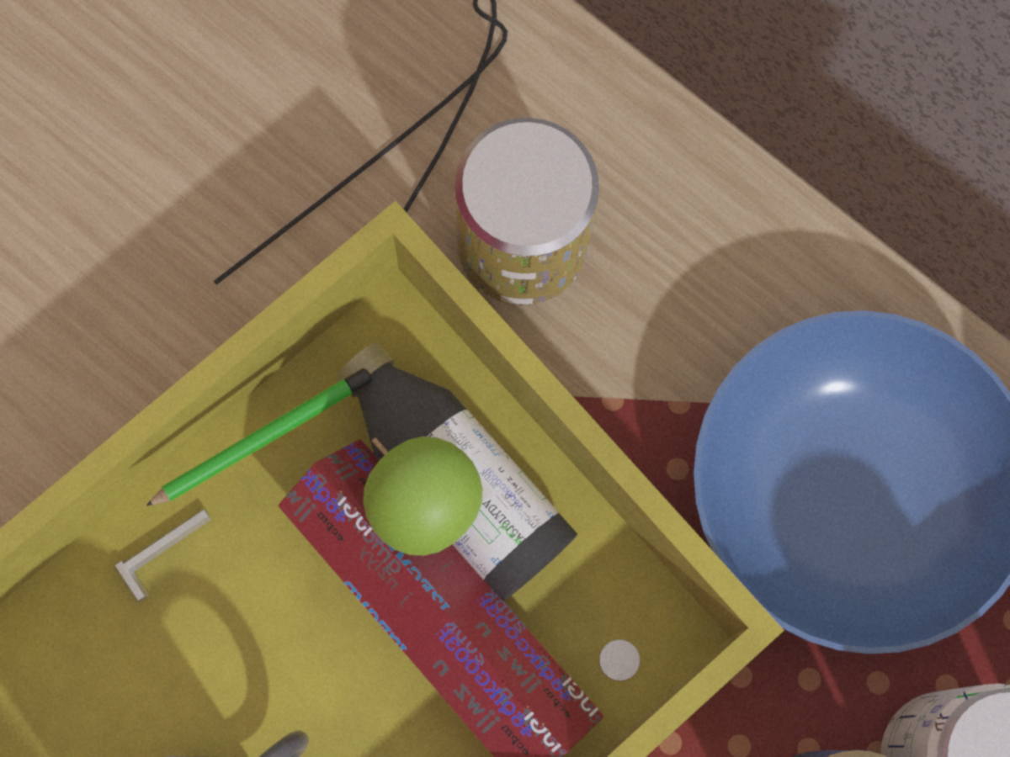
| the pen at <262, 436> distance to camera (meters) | 0.93 |
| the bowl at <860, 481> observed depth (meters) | 0.99 |
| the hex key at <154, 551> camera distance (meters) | 0.97 |
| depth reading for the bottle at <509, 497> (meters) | 0.94 |
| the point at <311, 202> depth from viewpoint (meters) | 1.02 |
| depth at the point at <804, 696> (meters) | 0.97 |
